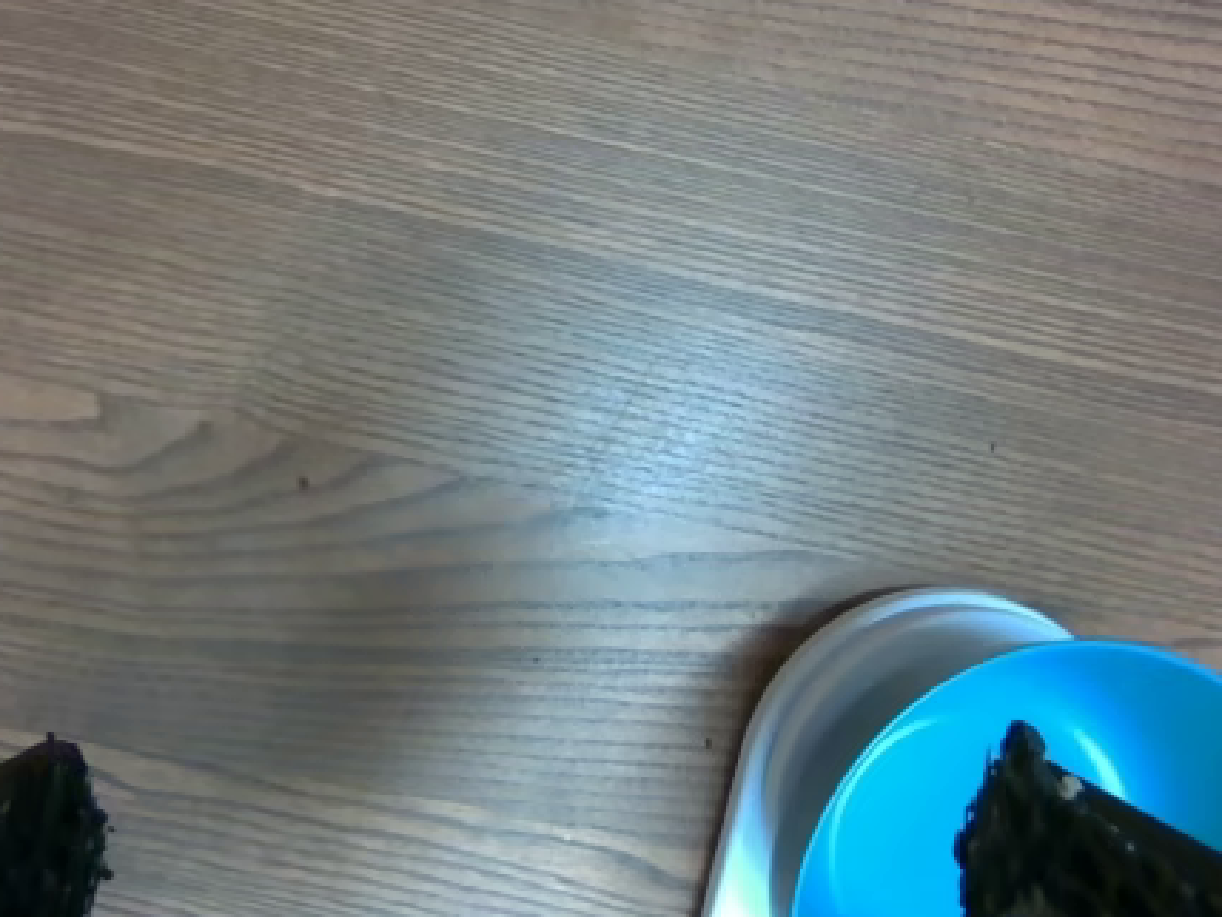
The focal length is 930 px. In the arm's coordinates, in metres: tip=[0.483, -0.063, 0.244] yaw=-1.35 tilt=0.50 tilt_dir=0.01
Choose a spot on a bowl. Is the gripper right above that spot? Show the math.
Bowl: at (1155, 727)
Spot straight below the gripper: (472, 583)
Error right in the picture ≈ 0.218 m
Error up in the picture ≈ -0.041 m
Picture right, in the arm's axes = (cos(yaw), sin(yaw)) = (cos(-1.35), sin(-1.35)) = (0.219, -0.976)
Picture up, in the arm's axes = (-sin(yaw), cos(yaw)) = (0.976, 0.219)
Move = error right * picture right + error up * picture up = 0.218 * (0.219, -0.976) + (-0.041) * (0.976, 0.219) = (0.008, -0.222) m
Goal = tip + move = (0.483, -0.063) + (0.008, -0.222) = (0.491, -0.285) m
Length of the move = sqrt(0.008^2 + (-0.222)^2) = 0.222 m
Lined up (within 0.02 m)? 0.222 >= 0.02, so no
